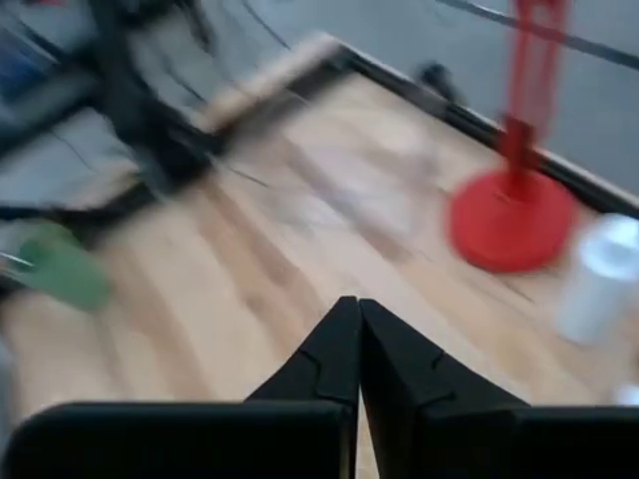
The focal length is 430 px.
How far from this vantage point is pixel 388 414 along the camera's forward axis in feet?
0.25

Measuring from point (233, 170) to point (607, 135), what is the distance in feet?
5.15

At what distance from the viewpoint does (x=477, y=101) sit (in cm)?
193.7

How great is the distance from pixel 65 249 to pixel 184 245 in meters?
0.16

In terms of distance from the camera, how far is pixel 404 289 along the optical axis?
52.2 cm

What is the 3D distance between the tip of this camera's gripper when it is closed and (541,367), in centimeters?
40.1

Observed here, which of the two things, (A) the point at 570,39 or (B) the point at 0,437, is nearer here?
(B) the point at 0,437

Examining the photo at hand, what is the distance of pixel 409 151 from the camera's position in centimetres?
65.5

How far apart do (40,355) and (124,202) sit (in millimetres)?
263

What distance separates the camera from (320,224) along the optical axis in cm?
61.5

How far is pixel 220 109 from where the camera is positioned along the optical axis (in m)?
0.85

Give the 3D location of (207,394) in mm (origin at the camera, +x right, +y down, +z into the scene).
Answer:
(-133, 183, 507)

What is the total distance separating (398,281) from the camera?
0.53 metres

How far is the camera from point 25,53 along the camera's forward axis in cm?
103.0

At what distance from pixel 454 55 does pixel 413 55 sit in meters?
0.21

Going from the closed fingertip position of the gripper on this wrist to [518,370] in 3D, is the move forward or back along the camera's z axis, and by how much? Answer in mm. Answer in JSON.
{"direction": "forward", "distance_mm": 326}

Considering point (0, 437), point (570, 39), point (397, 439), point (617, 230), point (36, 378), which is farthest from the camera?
point (570, 39)

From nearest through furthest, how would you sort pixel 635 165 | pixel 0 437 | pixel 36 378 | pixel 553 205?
pixel 553 205 < pixel 0 437 < pixel 36 378 < pixel 635 165

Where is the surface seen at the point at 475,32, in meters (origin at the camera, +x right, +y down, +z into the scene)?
(0.819, -1.084, 2.255)

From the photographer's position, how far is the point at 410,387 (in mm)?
64

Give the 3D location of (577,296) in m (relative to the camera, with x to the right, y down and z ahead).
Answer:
(0.231, 0.051, 0.386)

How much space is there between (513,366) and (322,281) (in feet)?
0.79

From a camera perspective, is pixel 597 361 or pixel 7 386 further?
pixel 7 386

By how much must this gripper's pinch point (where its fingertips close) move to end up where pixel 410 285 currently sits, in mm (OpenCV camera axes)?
(100, 36, 413)

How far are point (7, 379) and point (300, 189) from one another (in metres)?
0.49

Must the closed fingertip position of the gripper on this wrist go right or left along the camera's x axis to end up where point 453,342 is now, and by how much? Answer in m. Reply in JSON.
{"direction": "right", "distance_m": 0.135}
